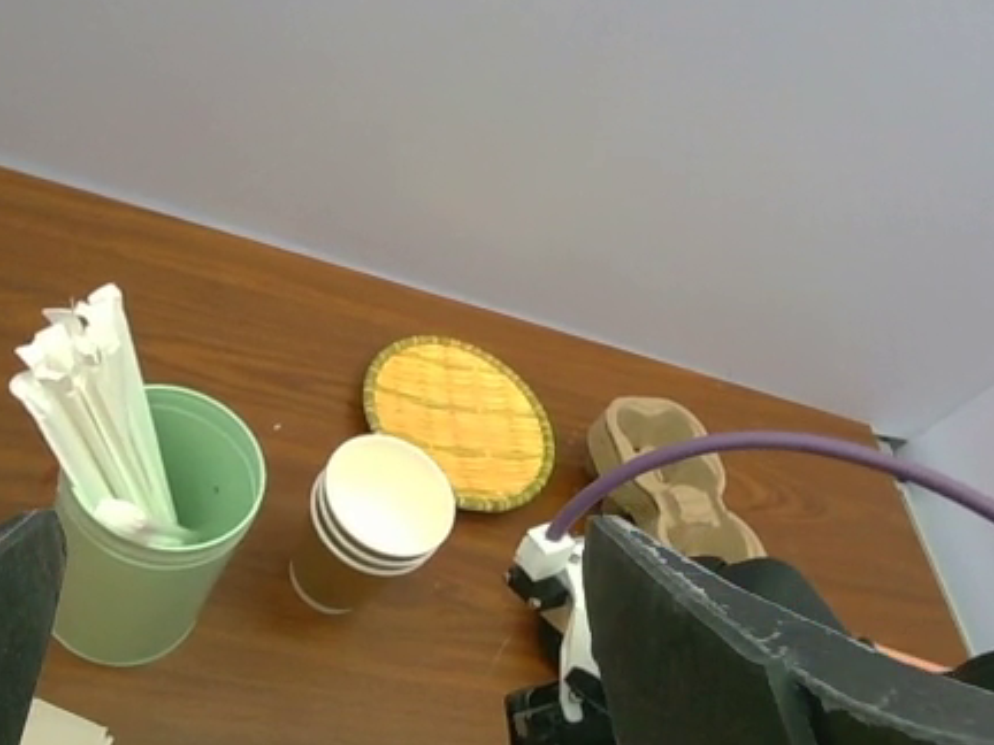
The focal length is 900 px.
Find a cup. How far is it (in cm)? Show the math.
Position in the image: (383, 502)
Endpoints: (311, 491), (422, 565)
Size in pixels = √((422 − 311)² + (565 − 491)²) = 133 px
Real size ≈ 8.2 cm
Depth = focal length × real size / size in pixels = 900 × 8.2 / 133 = 55.5 cm
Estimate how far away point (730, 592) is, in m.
0.109
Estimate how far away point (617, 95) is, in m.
0.728
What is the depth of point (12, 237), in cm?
73.1
